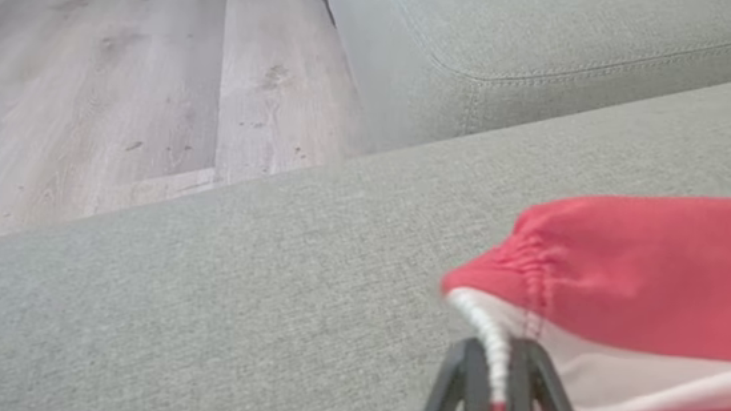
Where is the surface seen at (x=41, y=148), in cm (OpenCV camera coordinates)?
(-59.2, -9.8, 137.0)

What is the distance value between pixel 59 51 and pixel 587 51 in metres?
1.636

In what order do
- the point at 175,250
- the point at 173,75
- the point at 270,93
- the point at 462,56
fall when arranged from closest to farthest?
the point at 175,250
the point at 462,56
the point at 270,93
the point at 173,75

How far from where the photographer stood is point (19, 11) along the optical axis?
2250 mm

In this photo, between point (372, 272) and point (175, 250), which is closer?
point (372, 272)

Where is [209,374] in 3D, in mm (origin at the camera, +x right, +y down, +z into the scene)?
(-50, 56, 221)

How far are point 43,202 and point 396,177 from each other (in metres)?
1.011

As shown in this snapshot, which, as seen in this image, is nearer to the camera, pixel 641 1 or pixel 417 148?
pixel 417 148

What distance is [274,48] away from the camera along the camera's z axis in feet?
5.481

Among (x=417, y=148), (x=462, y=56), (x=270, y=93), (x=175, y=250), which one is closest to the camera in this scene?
(x=175, y=250)

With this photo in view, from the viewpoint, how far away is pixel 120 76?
5.380ft

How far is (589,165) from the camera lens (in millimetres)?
296

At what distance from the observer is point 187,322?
0.247 m

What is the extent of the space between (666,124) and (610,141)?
1.36 inches

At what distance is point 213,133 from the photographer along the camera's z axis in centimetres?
132.2

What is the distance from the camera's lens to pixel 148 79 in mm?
1604

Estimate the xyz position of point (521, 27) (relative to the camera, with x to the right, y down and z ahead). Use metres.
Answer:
(0.131, -0.149, 0.559)

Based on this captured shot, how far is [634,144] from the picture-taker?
0.308 metres

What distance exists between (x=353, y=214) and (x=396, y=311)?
0.253 ft

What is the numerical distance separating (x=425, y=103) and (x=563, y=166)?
0.290 metres

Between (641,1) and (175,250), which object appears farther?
(641,1)

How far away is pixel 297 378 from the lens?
0.686 feet

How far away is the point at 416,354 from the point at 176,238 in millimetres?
141
